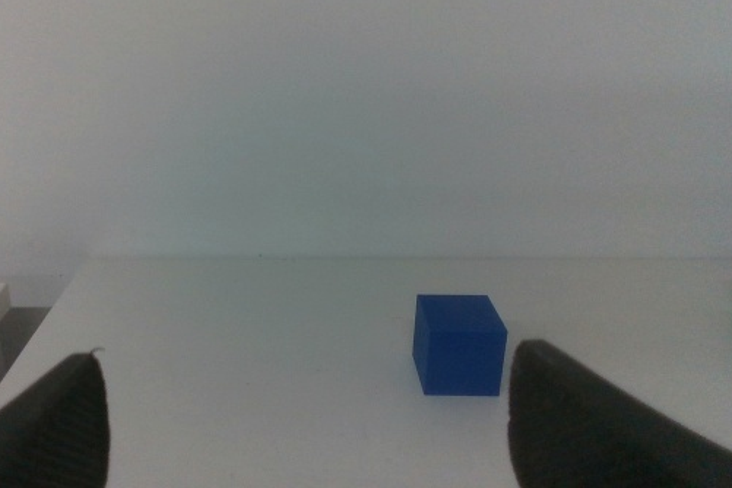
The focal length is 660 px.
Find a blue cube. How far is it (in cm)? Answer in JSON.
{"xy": [459, 332], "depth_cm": 43.1}
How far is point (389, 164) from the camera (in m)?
0.62
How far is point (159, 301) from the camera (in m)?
0.57
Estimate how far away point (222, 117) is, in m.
0.60
